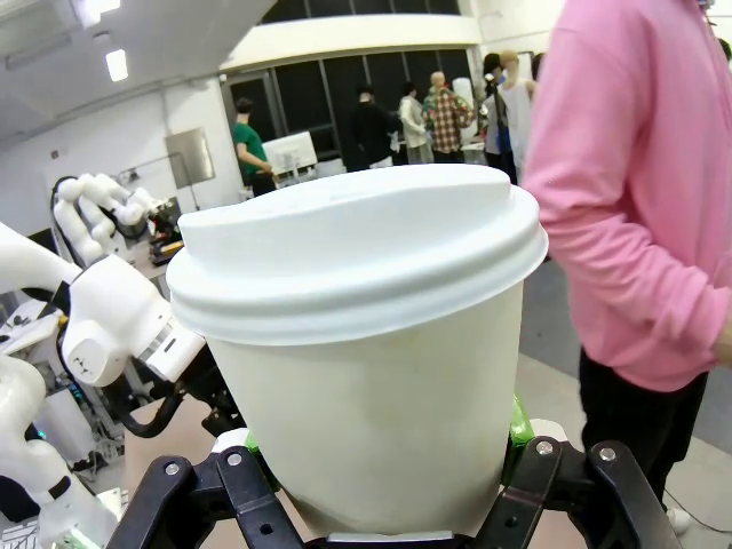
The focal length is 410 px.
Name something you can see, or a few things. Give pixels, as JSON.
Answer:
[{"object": "cup", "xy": [366, 343]}]

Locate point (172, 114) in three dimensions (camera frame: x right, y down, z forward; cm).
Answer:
(-281.3, -244.2, 523.5)

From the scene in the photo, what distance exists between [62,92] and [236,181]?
9.771 feet

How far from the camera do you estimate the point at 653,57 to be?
0.338 metres

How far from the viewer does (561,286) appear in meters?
2.807

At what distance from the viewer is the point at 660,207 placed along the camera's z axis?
40.3cm

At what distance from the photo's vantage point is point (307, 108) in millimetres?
5946

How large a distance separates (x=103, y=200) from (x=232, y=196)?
4262 mm

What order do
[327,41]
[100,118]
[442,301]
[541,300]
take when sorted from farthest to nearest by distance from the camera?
1. [327,41]
2. [100,118]
3. [541,300]
4. [442,301]

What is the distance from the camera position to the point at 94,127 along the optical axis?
4.711 metres

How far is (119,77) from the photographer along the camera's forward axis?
377.3 cm

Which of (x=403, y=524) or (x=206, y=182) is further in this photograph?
(x=206, y=182)

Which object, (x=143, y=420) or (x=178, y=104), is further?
(x=178, y=104)

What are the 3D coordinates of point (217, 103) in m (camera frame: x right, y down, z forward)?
(-2.205, -2.670, 5.512)

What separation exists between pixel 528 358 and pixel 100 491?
96.42 inches

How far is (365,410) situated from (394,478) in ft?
0.075

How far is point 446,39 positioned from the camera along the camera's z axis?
252.19 inches

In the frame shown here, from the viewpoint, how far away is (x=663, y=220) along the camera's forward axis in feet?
1.323
